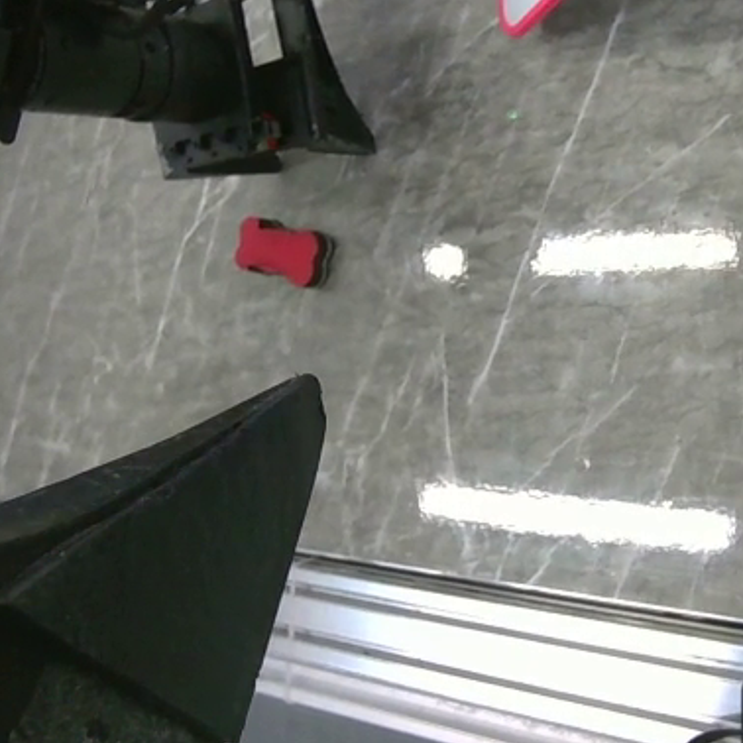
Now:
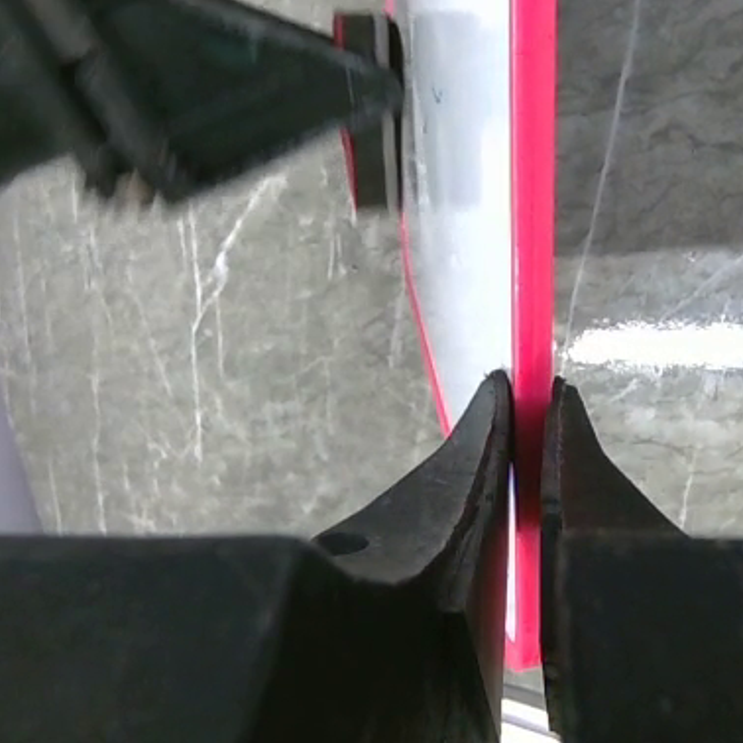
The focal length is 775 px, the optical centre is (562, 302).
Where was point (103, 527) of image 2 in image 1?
[3, 459]
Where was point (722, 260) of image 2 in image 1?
[672, 151]
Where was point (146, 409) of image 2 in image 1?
[105, 321]
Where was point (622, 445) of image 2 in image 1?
[571, 309]
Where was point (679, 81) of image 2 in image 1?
[656, 25]
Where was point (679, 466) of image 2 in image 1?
[616, 324]
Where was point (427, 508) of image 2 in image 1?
on the gripper
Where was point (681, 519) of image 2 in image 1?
[612, 373]
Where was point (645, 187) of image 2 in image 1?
[621, 100]
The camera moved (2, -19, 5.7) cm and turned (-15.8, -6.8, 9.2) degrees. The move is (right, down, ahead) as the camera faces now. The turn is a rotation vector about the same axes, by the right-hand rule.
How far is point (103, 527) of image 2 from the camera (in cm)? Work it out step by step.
Same point in image 1: (3, 459)
Lens distortion: too large to triangulate
Depth by eye ≈ 68.4 cm
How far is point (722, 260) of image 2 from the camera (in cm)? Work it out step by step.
Same point in image 1: (672, 151)
Lens distortion: small
Without the rotation = (672, 151) rotated by (15.8, 6.8, -9.2) degrees = (737, -123)
Disparity in y = -123 − 260 = -383 px
Pixels from centre = -123 − 302 = -425 px
Depth = (focal length × move down − pixels from centre × move ahead) / disparity = (775 × (-19) − (-425) × 5.7) / (-383) = (-14725 − (-2422.5)) / (-383) = -12302.5 / (-383) = 32.1 cm
